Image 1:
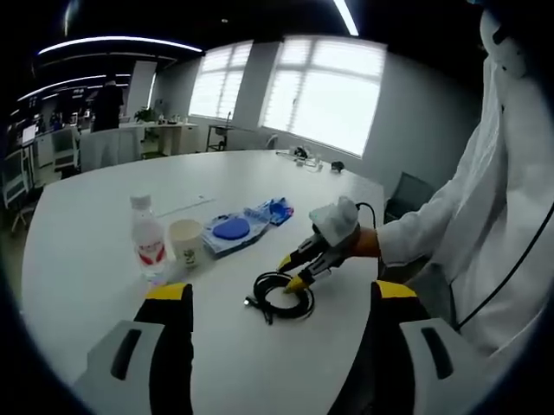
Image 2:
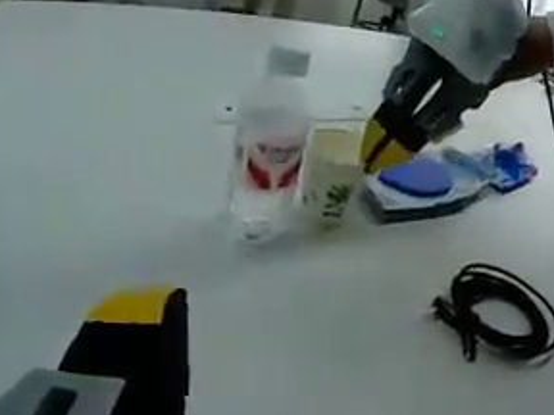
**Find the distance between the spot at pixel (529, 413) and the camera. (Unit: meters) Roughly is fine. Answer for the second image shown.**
0.25 meters

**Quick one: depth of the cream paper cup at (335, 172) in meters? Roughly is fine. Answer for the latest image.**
0.37 meters

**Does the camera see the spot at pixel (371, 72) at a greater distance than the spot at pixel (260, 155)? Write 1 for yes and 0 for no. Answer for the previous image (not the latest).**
1

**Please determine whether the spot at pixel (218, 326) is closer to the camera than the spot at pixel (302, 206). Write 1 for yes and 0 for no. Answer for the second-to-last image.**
1

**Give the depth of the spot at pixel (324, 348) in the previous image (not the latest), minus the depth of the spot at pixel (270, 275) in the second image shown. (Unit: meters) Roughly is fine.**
-0.12 meters

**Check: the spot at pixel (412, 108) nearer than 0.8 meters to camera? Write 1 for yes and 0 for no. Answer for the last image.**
1

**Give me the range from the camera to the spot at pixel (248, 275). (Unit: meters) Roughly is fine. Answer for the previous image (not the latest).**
0.35 meters

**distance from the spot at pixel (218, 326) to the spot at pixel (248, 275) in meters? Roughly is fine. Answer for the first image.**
0.13 meters

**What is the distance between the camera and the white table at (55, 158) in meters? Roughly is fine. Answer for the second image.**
0.40 meters

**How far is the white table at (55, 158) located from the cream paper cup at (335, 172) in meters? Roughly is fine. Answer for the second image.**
0.31 meters

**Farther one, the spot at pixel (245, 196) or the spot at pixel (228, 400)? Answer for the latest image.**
The spot at pixel (245, 196)

